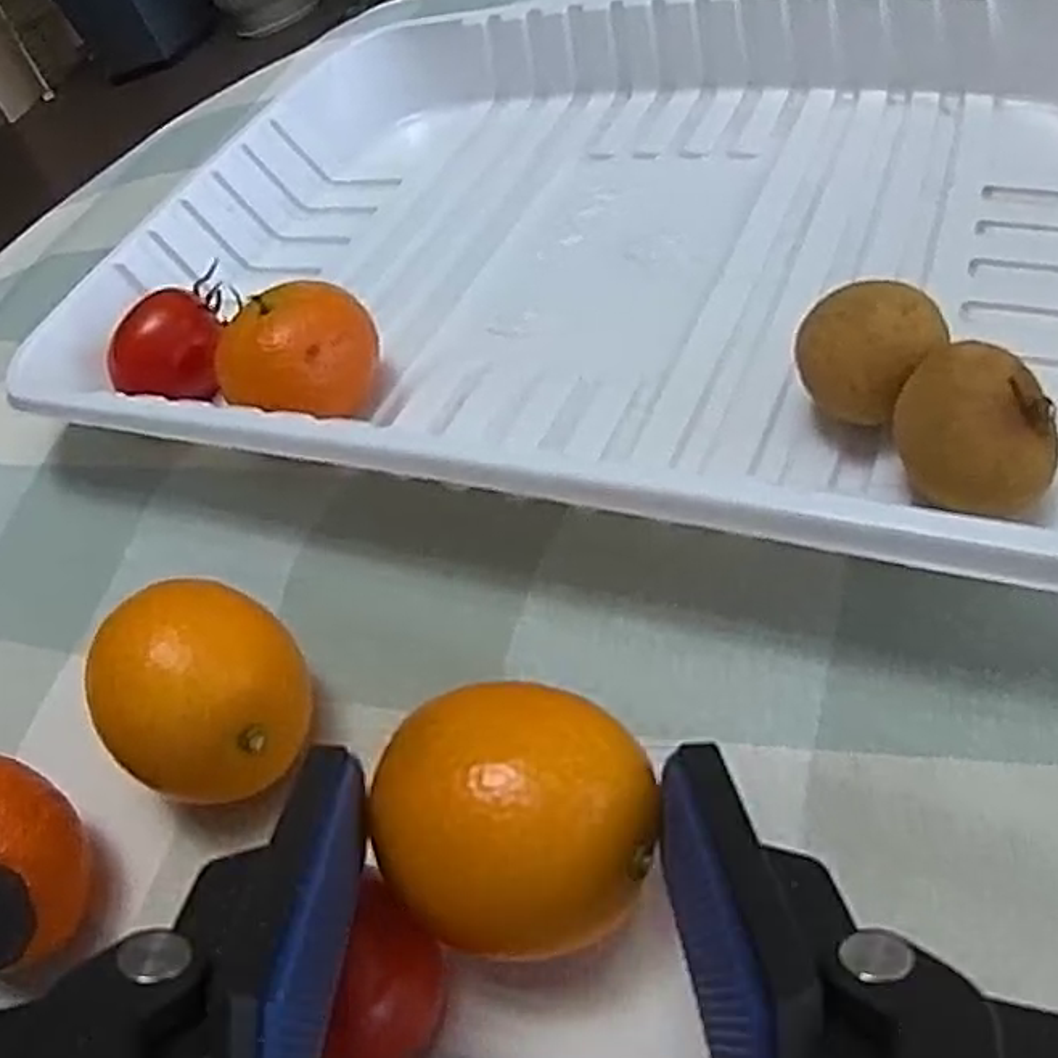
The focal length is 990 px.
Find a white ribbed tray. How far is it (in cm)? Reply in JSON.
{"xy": [589, 217], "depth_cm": 25.1}
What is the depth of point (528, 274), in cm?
24.2
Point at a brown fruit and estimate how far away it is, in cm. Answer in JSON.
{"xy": [973, 428], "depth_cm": 14.0}
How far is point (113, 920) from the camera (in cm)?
15.7
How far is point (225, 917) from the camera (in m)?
0.084
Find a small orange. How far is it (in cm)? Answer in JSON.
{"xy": [508, 798], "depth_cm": 11.0}
